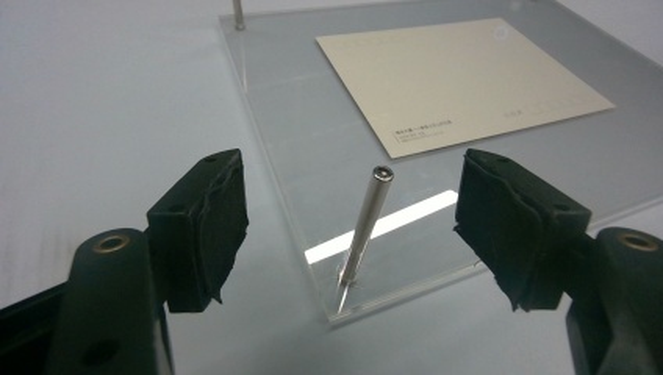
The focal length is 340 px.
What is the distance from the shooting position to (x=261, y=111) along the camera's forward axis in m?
0.212

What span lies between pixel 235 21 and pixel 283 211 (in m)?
0.194

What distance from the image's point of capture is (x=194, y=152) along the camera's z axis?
7.29 inches

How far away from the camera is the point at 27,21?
0.252 meters

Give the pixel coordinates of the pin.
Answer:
(363, 227)

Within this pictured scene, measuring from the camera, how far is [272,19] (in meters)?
0.289

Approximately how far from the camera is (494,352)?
0.133m

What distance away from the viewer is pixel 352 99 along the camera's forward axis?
0.228 metres

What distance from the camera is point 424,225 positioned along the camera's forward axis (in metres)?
0.169

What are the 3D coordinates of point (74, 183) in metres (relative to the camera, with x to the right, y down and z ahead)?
(-0.127, -0.002, 0.166)

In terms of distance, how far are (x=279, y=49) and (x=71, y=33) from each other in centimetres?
15.1

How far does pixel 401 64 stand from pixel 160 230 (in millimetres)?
232

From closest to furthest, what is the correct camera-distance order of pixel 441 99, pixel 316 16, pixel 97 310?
1. pixel 97 310
2. pixel 441 99
3. pixel 316 16

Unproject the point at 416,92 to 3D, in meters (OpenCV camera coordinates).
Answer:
(0.060, -0.067, 0.238)

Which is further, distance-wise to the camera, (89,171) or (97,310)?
(89,171)

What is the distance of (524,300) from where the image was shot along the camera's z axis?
77 millimetres

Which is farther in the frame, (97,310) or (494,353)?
(494,353)

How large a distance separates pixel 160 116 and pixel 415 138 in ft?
0.504
